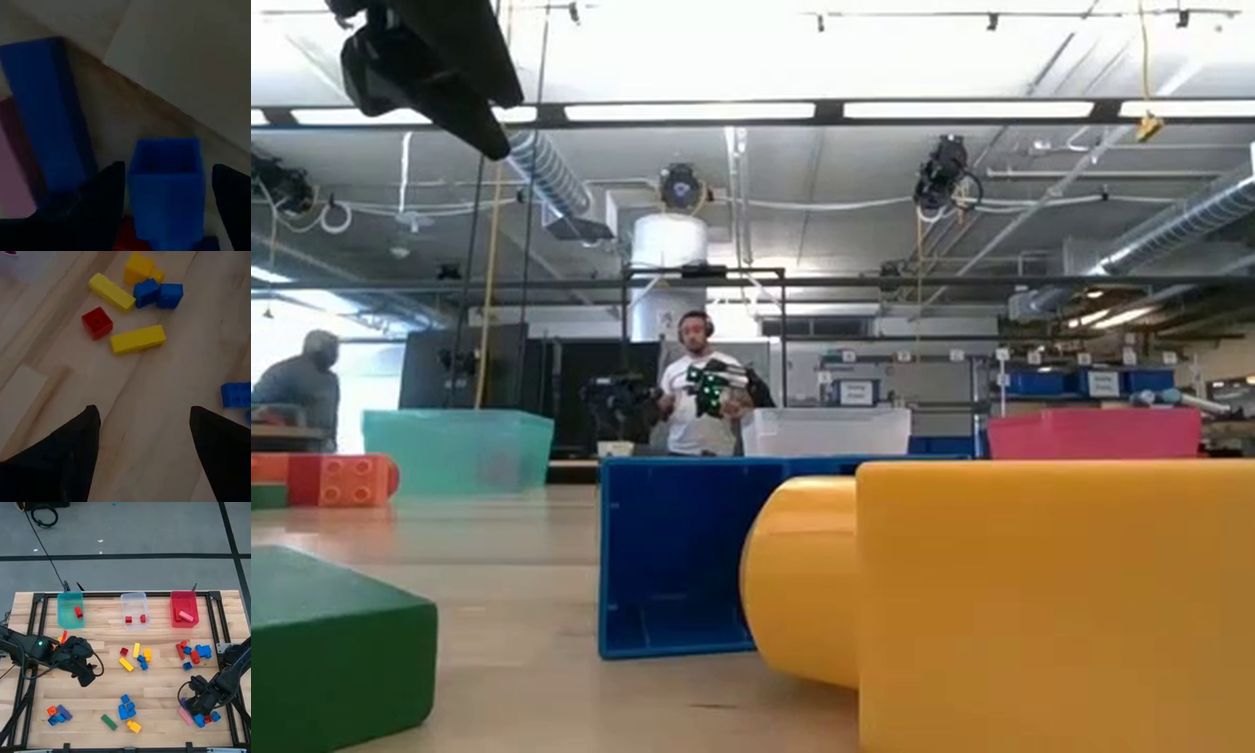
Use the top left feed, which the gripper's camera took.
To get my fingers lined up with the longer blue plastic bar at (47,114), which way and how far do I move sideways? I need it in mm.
Maybe 57 mm to the left.
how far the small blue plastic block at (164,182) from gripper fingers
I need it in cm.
1.1 cm in a straight line.
